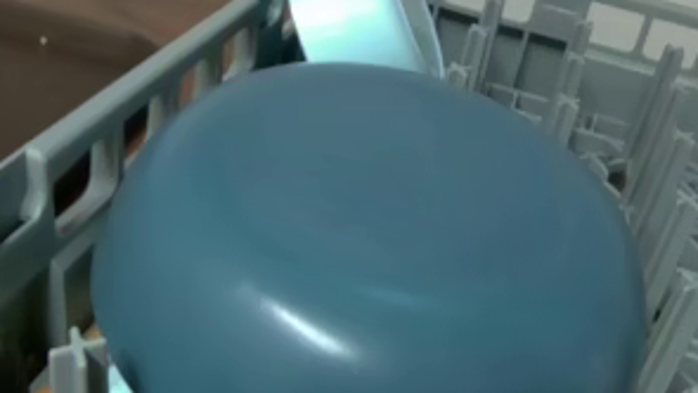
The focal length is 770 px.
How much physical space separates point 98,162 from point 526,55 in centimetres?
31.7

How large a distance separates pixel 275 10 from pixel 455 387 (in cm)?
24.1

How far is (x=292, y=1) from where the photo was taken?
0.361 meters

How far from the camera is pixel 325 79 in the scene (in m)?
0.302

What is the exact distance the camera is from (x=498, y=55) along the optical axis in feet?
1.673

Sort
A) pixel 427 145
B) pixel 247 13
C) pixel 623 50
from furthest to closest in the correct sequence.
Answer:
pixel 623 50
pixel 247 13
pixel 427 145

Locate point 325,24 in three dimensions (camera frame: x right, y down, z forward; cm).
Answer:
(-1.1, -8.1, 35.8)

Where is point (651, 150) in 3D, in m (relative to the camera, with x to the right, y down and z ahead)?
(0.191, -0.029, 0.472)

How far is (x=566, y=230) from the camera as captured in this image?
25.6 cm

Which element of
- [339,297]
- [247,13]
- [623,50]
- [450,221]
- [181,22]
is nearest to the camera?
[339,297]

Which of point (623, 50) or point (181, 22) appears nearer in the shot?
point (623, 50)

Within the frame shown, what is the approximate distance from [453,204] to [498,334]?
0.049m

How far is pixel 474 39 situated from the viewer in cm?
50.3

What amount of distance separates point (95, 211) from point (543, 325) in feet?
0.521

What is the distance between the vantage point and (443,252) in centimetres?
23.4

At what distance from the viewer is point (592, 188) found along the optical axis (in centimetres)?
28.0

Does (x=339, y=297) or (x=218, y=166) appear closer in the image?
(x=339, y=297)

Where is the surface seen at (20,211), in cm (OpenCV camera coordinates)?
(-10.3, 0.4, 25.1)

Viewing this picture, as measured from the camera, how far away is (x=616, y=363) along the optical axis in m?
0.238

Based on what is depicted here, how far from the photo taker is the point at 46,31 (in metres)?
0.511

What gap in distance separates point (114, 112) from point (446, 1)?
0.942 feet

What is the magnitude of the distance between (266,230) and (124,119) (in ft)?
0.296
